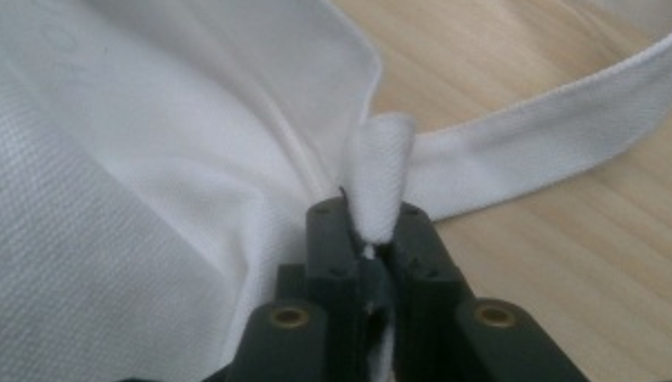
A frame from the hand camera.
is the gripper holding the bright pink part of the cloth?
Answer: the gripper is holding cloth, but it's white rather than bright pink.
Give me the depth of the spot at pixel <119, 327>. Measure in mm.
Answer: 89 millimeters
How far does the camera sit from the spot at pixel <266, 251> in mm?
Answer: 104 millimeters
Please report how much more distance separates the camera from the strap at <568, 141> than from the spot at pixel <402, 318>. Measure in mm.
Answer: 54 millimeters
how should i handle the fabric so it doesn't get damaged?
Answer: grip it firmly but gently, and move slowly so it doesn't snag or tear.
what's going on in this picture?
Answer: a dark gripper is pinching part of a white cloth item with a strap, which is lying on a light wood-look surface.
